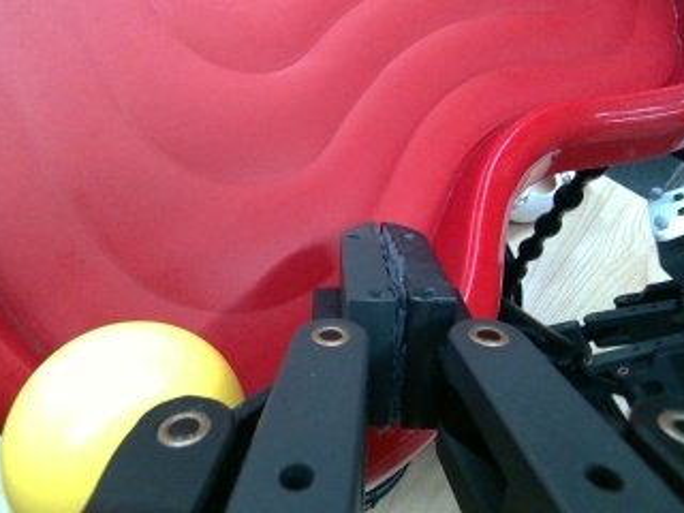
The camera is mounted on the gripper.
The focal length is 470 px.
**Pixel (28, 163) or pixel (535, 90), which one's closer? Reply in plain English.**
Pixel (28, 163) sits closer.

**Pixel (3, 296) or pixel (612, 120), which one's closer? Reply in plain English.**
Pixel (3, 296) sits closer.

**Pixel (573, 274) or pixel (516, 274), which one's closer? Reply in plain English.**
Pixel (516, 274) sits closer.

